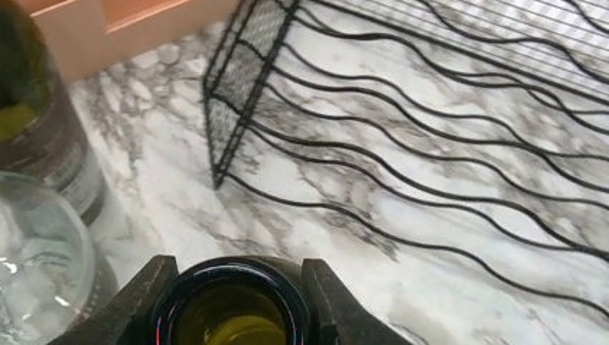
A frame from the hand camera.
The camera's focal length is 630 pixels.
how far between the surface at (202, 210) and the surface at (497, 168)
Report lengths in cm. Answer in a sentence.
As the crow flies, the surface at (202, 210) to the surface at (497, 168) is 23.2 cm.
If you stretched a string from the surface at (152, 9) straight to the surface at (328, 201), how long would it be? Report lengths in cm. Answer in a sentence.
The actual distance between the surface at (152, 9) and the surface at (328, 201) is close to 21.1 cm.
Guess how far the surface at (32, 207) is from the lens. Report lengths in cm. Answer in a sentence.
The photo places the surface at (32, 207) at a depth of 29.4 cm.
Distance of the surface at (32, 207) relative to the surface at (517, 110)? Report lengths in cm. Answer in a sentence.
Measured in 3D, the distance from the surface at (517, 110) to the surface at (32, 207) is 38.9 cm.
what depth is the surface at (328, 201) at
Report lengths in cm. Tell me briefly.
The surface at (328, 201) is at a depth of 47.3 cm.
Is the surface at (152, 9) nearer than 100 cm to the camera or not?
yes
Check: the surface at (202, 210) nearer than 22 cm to camera?
no
Tell me the distance from the viewpoint to the surface at (517, 110). Report lengths in cm. Answer in a sentence.
The photo places the surface at (517, 110) at a depth of 52.6 cm.
